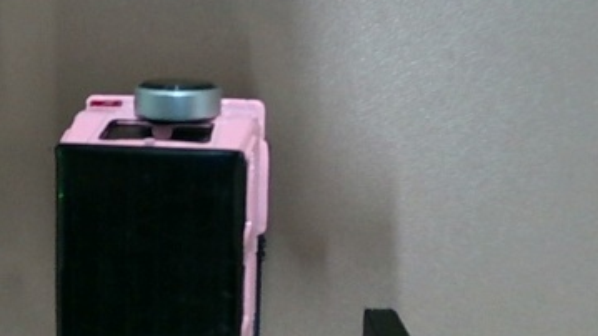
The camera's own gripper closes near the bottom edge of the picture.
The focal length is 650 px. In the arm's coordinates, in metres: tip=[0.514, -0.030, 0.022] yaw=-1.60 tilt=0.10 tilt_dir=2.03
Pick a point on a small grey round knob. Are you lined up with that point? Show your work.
Small grey round knob: pixel (162, 100)
Spot straight below the gripper: (176, 322)
Gap right in the image ~ -0.002 m
Gap up in the image ~ 0.058 m
Image right, in the arm's axes = (cos(yaw), sin(yaw)) = (cos(-1.60), sin(-1.60)) = (-0.029, -1.000)
Image up, in the arm's axes = (-sin(yaw), cos(yaw)) = (1.000, -0.029)
Move = gap right * image right + gap up * image up = -0.002 * (-0.029, -1.000) + 0.058 * (1.000, -0.029) = (0.058, 0.000) m
New position = tip + move = (0.514, -0.030) + (0.058, 0.000) = (0.572, -0.030) m
Length of the move = sqrt(0.058**2 + 0.000**2) = 0.058 m
Lined up (within 0.02 m)? 0.058 >= 0.02, so no
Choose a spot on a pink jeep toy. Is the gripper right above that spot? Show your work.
Pink jeep toy: pixel (162, 167)
Spot straight below the gripper: (176, 322)
Gap right in the image ~ 0.002 m
Gap up in the image ~ 0.047 m
Image right, in the arm's axes = (cos(yaw), sin(yaw)) = (cos(-1.60), sin(-1.60)) = (-0.029, -1.000)
Image up, in the arm's axes = (-sin(yaw), cos(yaw)) = (1.000, -0.029)
Move = gap right * image right + gap up * image up = 0.002 * (-0.029, -1.000) + 0.047 * (1.000, -0.029) = (0.047, -0.003) m
New position = tip + move = (0.514, -0.030) + (0.047, -0.003) = (0.561, -0.033) m
Length of the move = sqrt(0.047**2 + (-0.003)**2) = 0.047 m
Lined up (within 0.02 m)? 0.047 >= 0.02, so no
